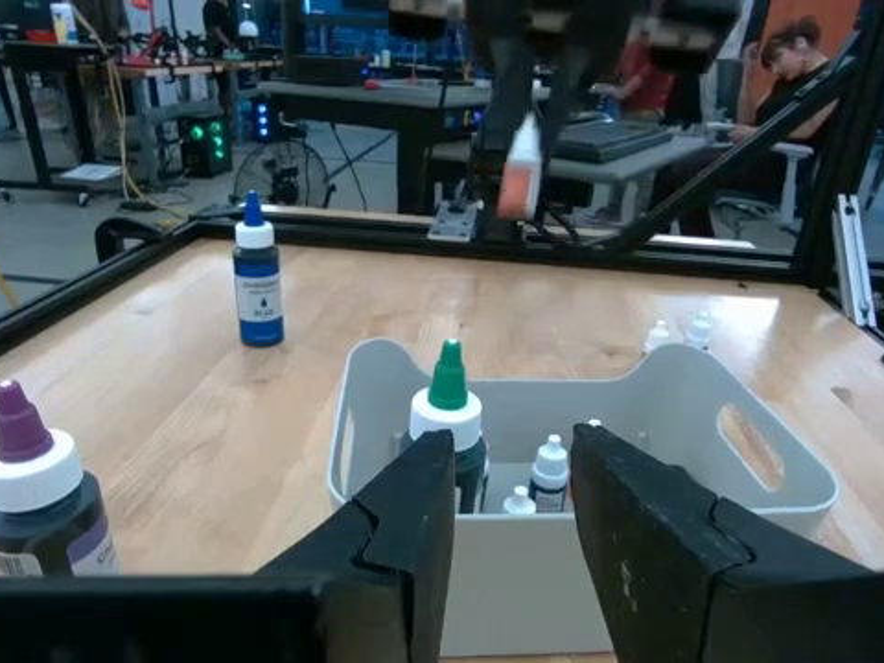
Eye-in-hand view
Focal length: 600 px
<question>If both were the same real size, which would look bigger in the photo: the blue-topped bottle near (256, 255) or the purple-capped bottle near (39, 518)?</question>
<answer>the purple-capped bottle</answer>
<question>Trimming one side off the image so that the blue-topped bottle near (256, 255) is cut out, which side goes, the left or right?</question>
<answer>left</answer>
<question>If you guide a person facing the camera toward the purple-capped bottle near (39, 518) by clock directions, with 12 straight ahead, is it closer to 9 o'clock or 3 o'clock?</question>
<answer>3 o'clock</answer>
